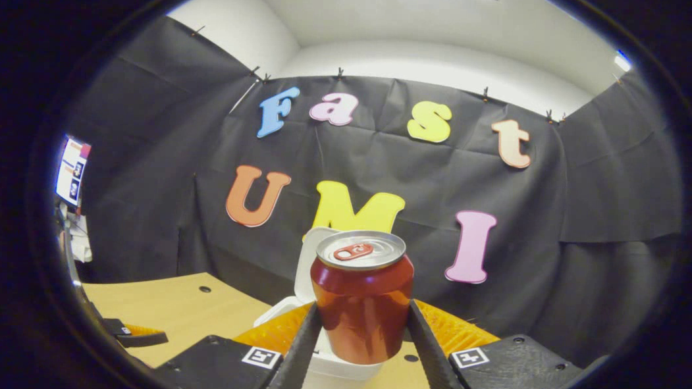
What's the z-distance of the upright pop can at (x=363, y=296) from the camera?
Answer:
About 94 millimeters.
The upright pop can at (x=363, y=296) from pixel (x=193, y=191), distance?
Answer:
The distance is about 1193 millimeters.
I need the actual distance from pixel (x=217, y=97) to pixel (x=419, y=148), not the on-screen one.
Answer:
About 1154 millimeters, straight-line.
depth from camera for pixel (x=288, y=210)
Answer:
Roughly 853 millimeters from the viewpoint.
